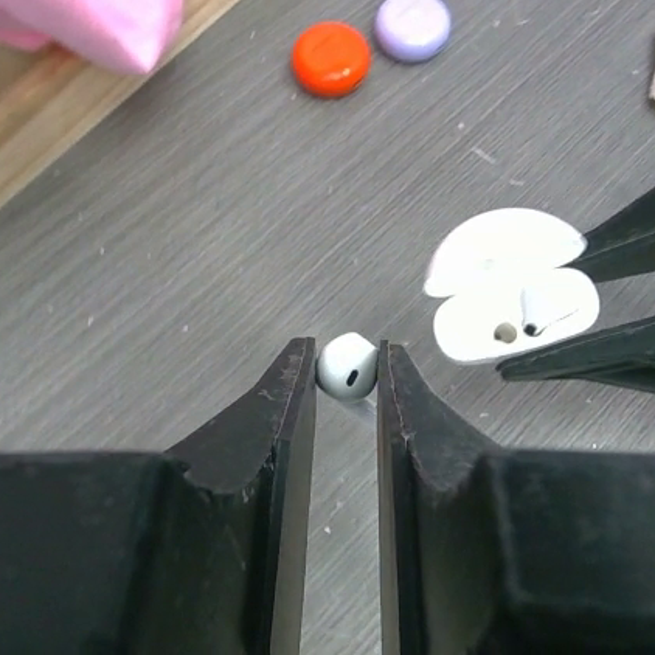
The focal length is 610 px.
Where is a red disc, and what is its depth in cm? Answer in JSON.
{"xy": [331, 58], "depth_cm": 37.5}
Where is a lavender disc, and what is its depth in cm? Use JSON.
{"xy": [413, 25], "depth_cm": 38.3}
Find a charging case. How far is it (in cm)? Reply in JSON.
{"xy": [512, 298], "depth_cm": 17.5}
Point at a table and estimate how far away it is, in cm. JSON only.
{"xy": [163, 221], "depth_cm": 35.9}
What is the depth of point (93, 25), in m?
0.27
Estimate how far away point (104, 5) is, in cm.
30.8
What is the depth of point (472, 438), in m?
0.09
